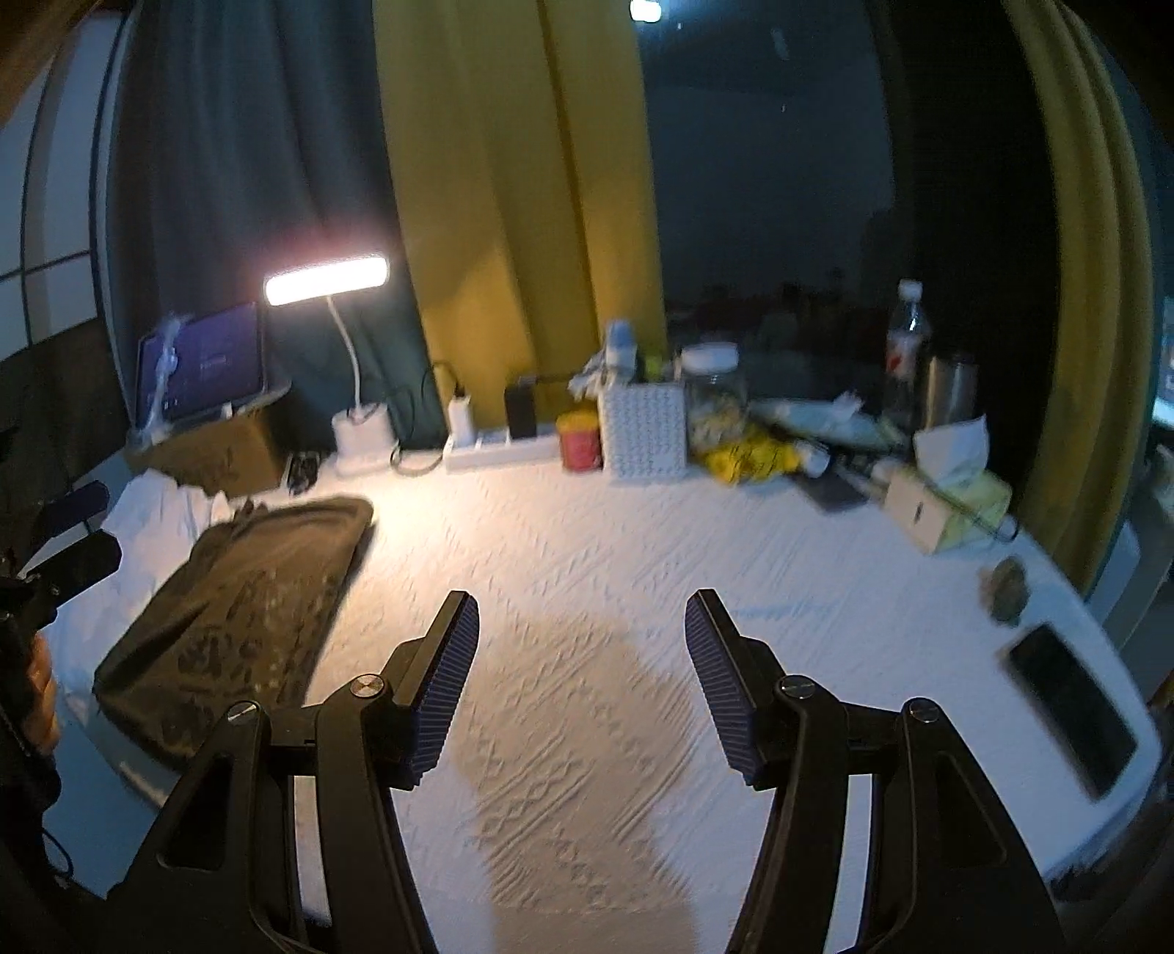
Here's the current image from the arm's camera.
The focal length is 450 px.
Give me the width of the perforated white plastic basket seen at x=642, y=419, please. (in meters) ~0.094 meters.
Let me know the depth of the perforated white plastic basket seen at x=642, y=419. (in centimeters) ~49.0 centimeters.
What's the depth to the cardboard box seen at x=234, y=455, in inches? ~20.5 inches.
